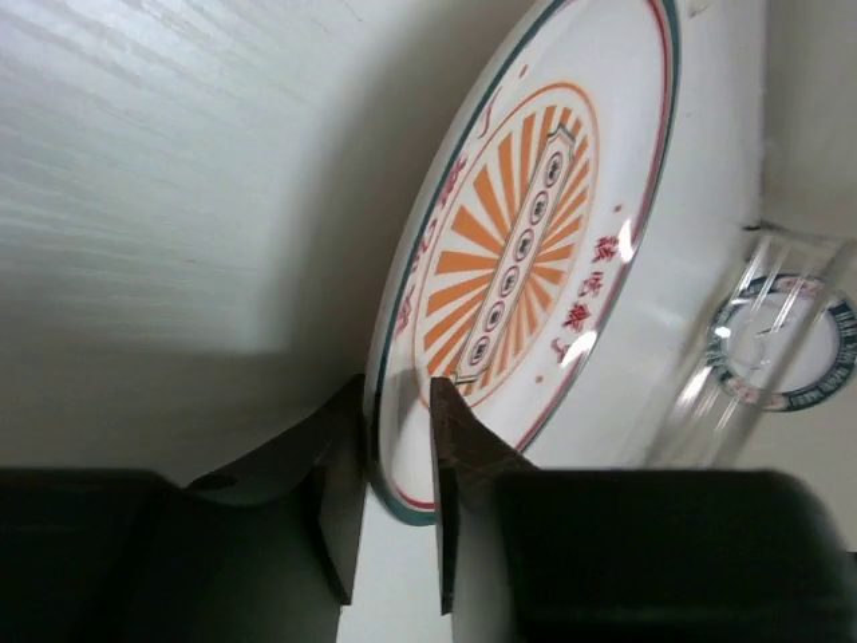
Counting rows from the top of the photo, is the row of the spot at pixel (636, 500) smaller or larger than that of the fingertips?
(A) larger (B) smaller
(A)
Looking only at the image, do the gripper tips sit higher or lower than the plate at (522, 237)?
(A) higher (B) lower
(B)
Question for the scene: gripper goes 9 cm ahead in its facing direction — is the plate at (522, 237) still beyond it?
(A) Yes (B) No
(B)
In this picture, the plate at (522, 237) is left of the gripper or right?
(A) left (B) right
(B)
